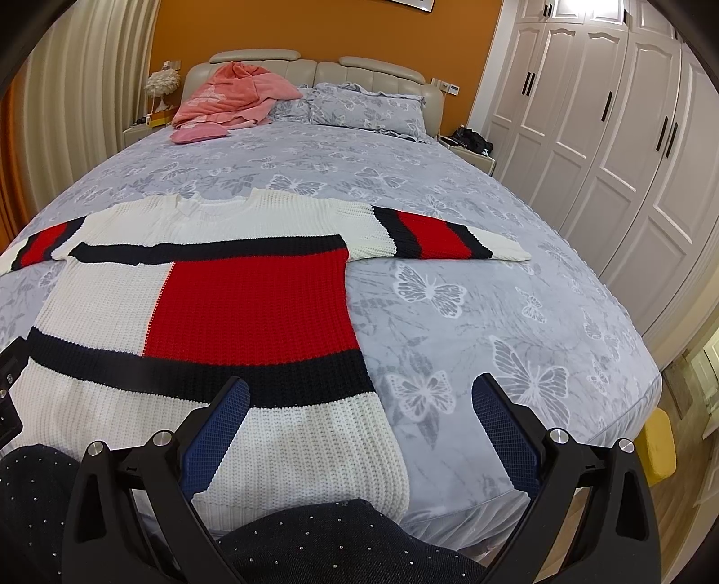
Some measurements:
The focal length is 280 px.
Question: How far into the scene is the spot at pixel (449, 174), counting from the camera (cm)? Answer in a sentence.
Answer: The z-distance from the camera to the spot at pixel (449, 174) is 91.9 centimetres.

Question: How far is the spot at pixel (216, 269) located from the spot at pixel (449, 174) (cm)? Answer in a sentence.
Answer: Measured in 3D, the distance from the spot at pixel (216, 269) to the spot at pixel (449, 174) is 89.5 centimetres.

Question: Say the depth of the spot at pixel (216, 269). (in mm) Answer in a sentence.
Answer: The z-distance from the camera to the spot at pixel (216, 269) is 319 millimetres.

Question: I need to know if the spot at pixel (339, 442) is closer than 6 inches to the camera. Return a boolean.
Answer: false

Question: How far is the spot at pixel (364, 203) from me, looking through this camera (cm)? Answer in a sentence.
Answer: In camera coordinates, the spot at pixel (364, 203) has a depth of 55.6 centimetres.

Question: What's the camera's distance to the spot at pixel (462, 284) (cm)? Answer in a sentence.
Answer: The distance from the camera to the spot at pixel (462, 284) is 41.0 centimetres.

